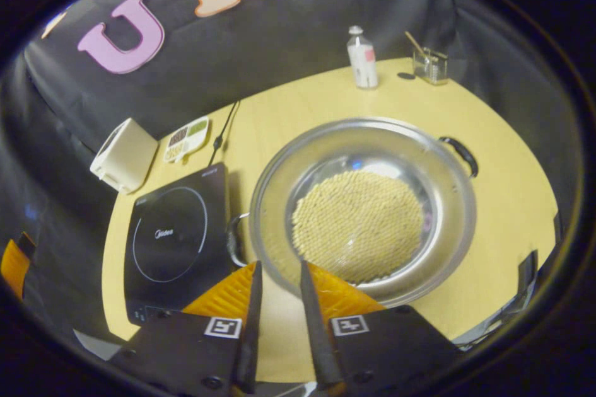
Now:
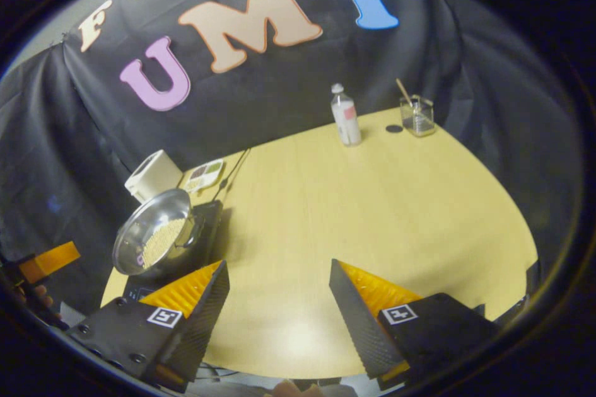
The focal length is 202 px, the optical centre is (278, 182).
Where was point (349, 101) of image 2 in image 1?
[367, 43]
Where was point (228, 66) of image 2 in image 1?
[216, 9]
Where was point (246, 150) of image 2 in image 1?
[235, 103]
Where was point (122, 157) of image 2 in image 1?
[84, 138]
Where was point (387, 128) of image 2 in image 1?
[399, 75]
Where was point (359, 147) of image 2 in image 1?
[378, 91]
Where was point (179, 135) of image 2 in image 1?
[149, 97]
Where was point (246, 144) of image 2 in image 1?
[235, 96]
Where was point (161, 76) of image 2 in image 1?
[128, 34]
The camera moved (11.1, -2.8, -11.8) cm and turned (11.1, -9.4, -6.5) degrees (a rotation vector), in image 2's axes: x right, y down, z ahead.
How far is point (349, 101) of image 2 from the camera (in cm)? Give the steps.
In image 1: (367, 43)
Lens distortion: too large to triangulate
Estimated depth ≈ 45.7 cm
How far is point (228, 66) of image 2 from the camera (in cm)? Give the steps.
In image 1: (216, 9)
Lens distortion: too large to triangulate
Estimated depth ≈ 52.9 cm
